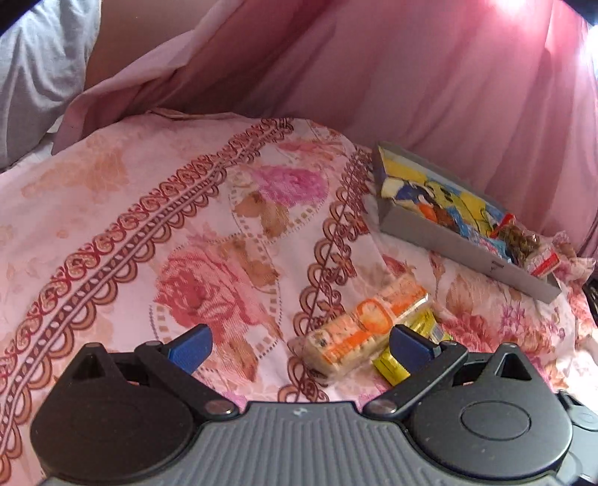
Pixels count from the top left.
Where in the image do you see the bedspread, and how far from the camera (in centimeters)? x=150, y=242, 20.4 cm
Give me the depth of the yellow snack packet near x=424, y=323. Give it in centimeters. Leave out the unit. 25.0
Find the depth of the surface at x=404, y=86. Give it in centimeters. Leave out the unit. 51.3
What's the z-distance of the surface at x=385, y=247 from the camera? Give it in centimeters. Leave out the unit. 28.9
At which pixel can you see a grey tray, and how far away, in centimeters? x=464, y=246, 28.7 cm
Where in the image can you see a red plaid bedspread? red plaid bedspread not found
